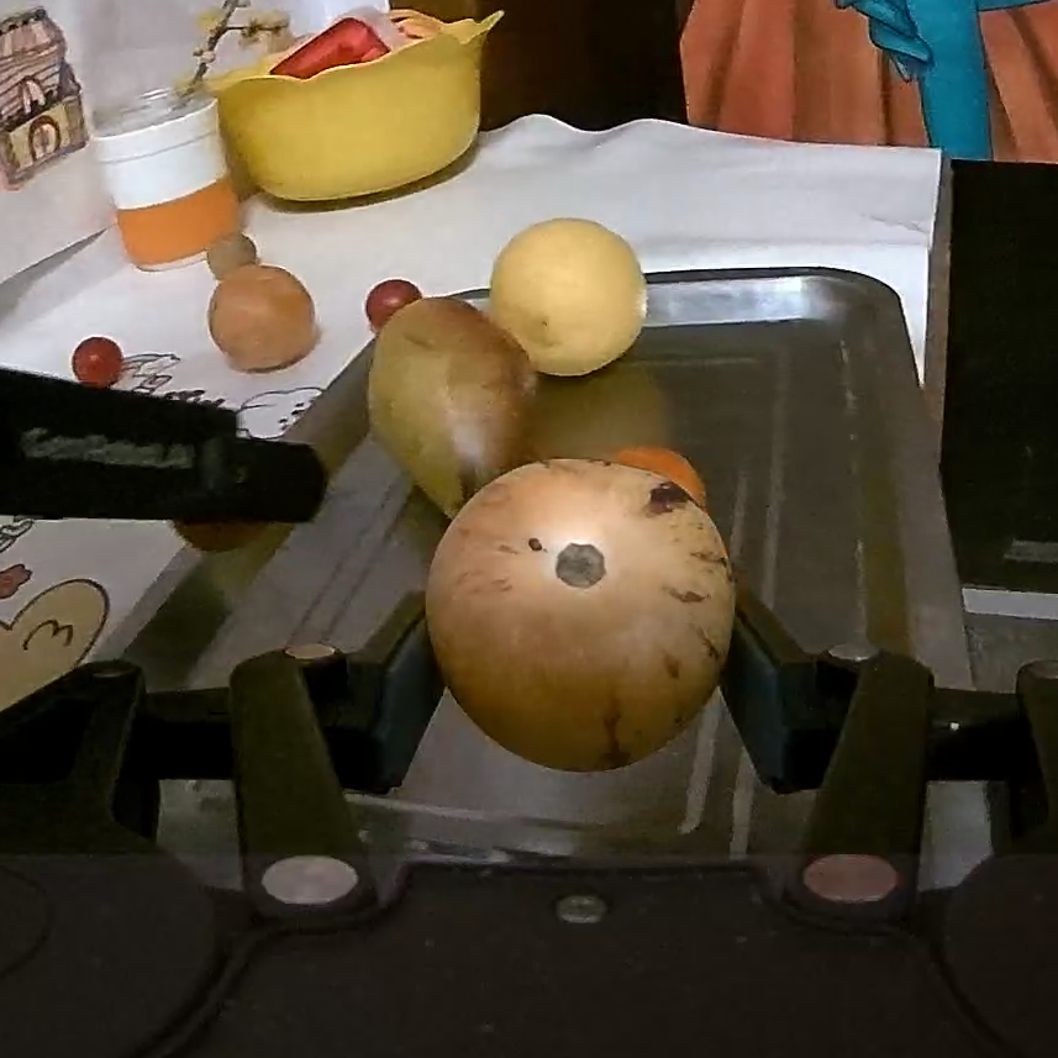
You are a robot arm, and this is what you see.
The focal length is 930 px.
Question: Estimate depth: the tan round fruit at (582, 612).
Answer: About 11.5 centimeters.

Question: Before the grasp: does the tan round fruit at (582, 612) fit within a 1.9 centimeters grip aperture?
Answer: No.

